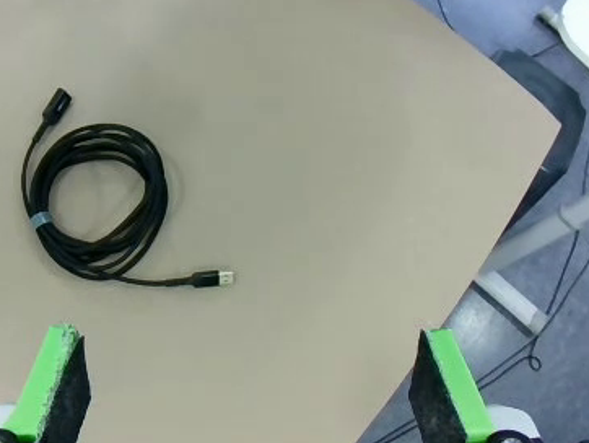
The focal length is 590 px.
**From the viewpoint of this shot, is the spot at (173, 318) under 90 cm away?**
yes

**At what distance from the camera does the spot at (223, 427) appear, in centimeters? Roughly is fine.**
I'd estimate 47 cm.

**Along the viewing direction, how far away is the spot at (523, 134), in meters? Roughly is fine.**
Around 0.62 m.

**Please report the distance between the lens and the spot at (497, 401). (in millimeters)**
I'd estimate 1443 mm.

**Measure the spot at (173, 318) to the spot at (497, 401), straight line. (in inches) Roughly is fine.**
Just about 48 in.

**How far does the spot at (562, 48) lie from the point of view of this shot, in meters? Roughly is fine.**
Its depth is about 1.86 m.

